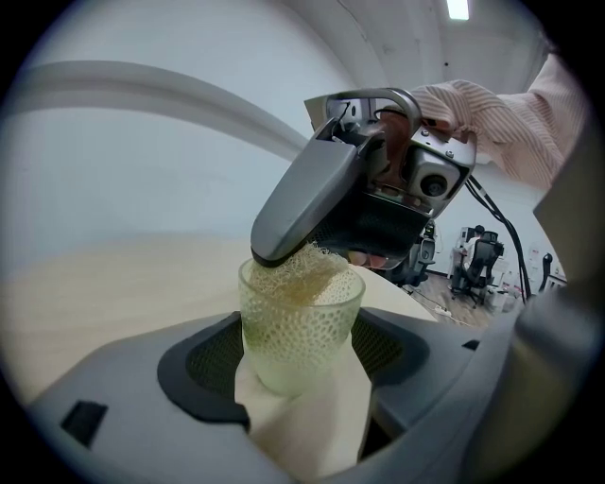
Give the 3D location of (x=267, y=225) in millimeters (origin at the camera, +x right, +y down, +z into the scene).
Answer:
(-20, -9, 83)

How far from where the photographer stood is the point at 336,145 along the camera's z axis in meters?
0.078

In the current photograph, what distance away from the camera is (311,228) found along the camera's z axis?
8.1 cm

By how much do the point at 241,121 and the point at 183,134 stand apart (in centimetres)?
33.5

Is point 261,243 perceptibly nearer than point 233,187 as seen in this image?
Yes

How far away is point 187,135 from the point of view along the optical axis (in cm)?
48.2

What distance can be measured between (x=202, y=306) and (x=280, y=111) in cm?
99.4

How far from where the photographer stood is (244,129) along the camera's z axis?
0.679 m

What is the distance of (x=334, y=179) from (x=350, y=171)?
0.012 metres

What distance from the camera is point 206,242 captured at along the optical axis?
19.81 inches

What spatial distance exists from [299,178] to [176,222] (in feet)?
2.483

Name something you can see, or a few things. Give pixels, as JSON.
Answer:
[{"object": "cup", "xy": [298, 327]}]

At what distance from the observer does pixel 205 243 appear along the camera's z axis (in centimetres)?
48.5

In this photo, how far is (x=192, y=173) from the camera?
1.829 feet

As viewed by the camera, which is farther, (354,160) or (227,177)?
(227,177)

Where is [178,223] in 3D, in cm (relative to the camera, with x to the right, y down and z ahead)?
(-58.9, -8.1, 55.8)

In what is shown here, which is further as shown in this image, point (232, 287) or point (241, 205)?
point (241, 205)

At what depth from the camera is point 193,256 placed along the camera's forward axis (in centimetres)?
33.3
